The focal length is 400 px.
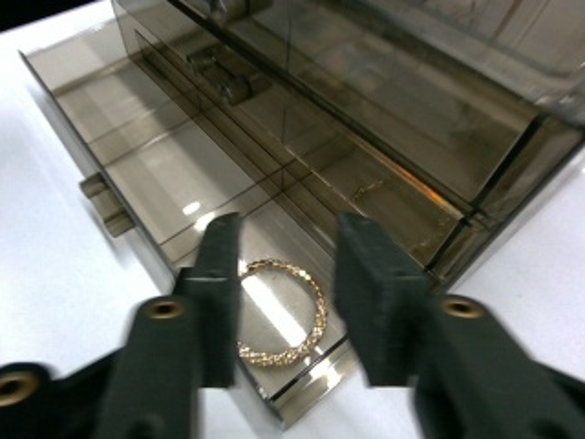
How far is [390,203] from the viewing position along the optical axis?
127 millimetres

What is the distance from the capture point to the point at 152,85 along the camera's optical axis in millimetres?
238

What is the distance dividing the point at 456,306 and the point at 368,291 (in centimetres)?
1.5

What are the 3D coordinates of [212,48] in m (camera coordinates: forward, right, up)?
(0.162, -0.033, 0.071)

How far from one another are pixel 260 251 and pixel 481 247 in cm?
9.3

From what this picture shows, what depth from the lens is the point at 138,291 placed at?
0.161 m

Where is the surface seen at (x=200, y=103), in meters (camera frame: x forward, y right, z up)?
(0.212, -0.050, 0.063)

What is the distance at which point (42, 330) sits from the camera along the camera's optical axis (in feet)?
0.490

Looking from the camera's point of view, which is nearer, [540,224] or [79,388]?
[79,388]

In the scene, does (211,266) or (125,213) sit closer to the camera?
(211,266)

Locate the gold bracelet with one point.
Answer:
(284, 311)

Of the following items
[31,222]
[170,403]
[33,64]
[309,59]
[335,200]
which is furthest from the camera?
[33,64]

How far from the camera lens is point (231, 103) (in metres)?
0.155

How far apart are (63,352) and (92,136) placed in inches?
4.70

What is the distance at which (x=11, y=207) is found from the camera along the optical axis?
182 mm

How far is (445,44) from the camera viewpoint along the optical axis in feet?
0.289

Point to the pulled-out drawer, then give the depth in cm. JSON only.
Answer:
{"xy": [145, 165], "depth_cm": 20.0}

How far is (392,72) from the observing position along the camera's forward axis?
10.1 centimetres
